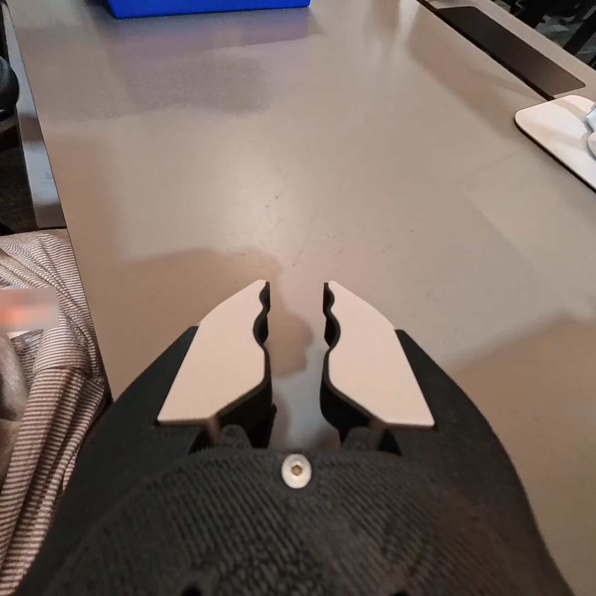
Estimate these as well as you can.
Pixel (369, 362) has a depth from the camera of 3 inches.
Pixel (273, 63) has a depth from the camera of 12 inches.
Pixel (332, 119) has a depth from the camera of 11 inches.
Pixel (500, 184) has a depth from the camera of 10 inches.
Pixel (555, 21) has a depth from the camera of 91 inches.
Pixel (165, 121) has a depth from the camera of 9 inches.
